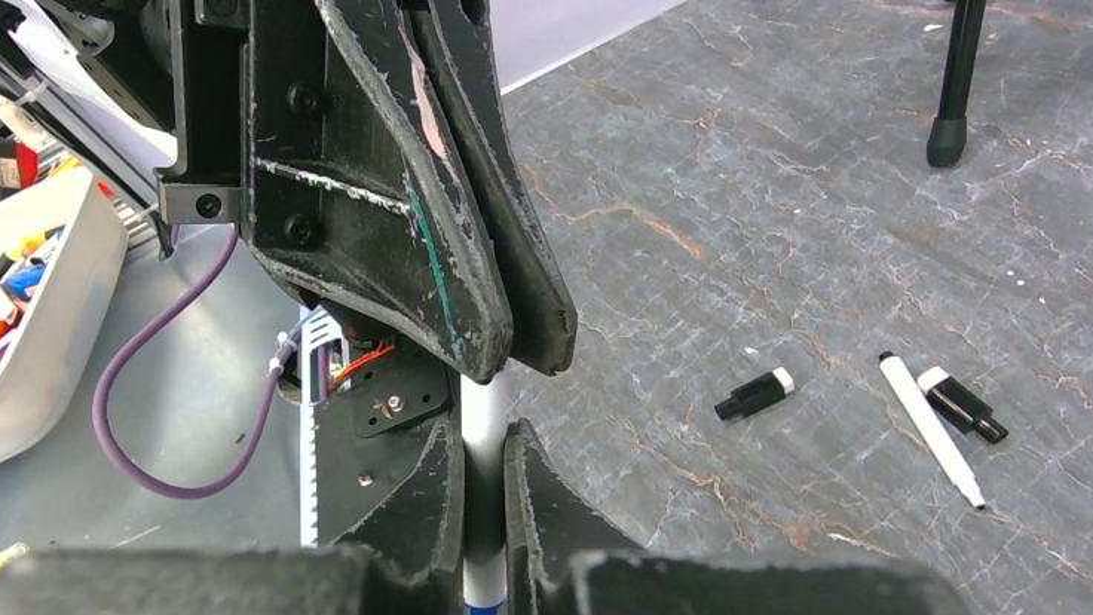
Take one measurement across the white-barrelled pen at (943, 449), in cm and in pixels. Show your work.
Physical span ≈ 8.1 cm
Edges: (884, 354), (981, 508)
Span in pixels = √((981 − 884)² + (508 − 354)²) = 182 px
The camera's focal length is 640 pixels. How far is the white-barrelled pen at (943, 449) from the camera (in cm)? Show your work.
Distance = focal length × physical span / span in pixels = 640 × 8.1 / 182 = 28.5 cm
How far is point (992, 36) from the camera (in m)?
0.414
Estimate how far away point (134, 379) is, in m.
0.572
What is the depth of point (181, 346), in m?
0.573
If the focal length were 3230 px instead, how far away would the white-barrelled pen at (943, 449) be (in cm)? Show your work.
Distance = focal length × physical span / span in pixels = 3230 × 8.1 / 182 = 143.8 cm
